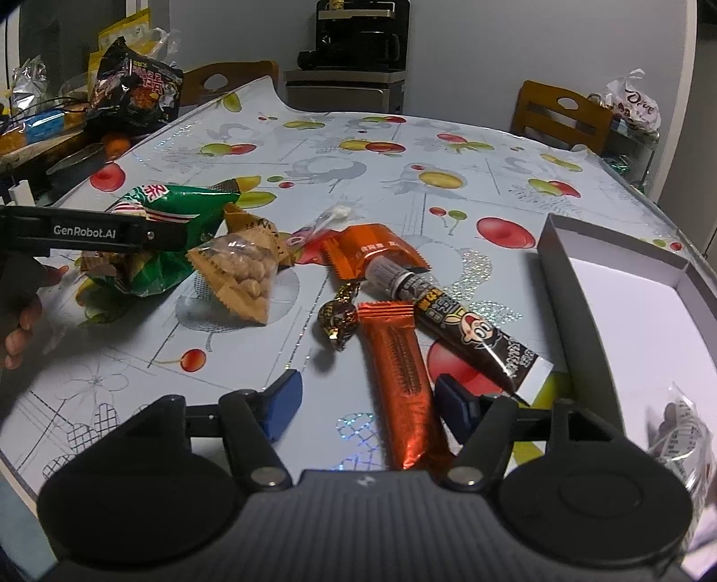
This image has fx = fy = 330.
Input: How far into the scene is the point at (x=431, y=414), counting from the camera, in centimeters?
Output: ~13.7 cm
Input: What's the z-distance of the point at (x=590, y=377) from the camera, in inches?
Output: ~5.7 in
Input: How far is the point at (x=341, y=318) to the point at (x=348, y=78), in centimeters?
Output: ~116.2 cm
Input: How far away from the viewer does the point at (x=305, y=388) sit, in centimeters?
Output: ~17.0 cm
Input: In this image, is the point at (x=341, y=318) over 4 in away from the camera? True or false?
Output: true
